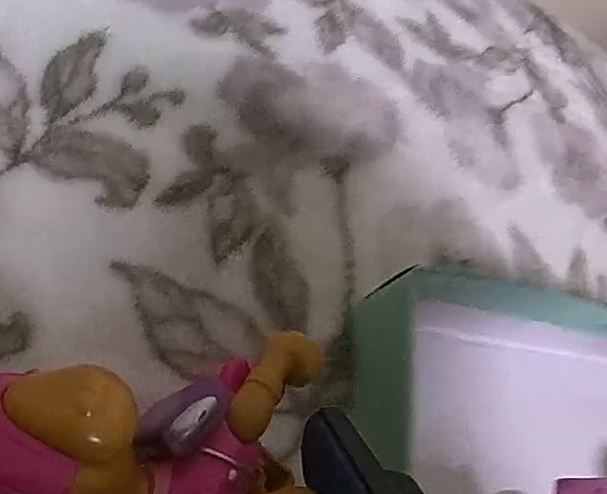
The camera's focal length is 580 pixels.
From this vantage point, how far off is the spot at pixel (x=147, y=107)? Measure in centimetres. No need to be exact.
17 cm
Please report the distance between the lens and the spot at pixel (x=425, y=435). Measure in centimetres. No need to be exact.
17 cm
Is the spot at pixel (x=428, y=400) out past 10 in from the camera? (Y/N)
N
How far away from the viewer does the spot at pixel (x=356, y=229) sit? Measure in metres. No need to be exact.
0.19 m
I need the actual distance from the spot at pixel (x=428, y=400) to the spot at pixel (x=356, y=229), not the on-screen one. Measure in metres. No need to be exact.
0.06 m
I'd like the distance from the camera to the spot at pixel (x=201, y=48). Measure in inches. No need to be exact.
8 in
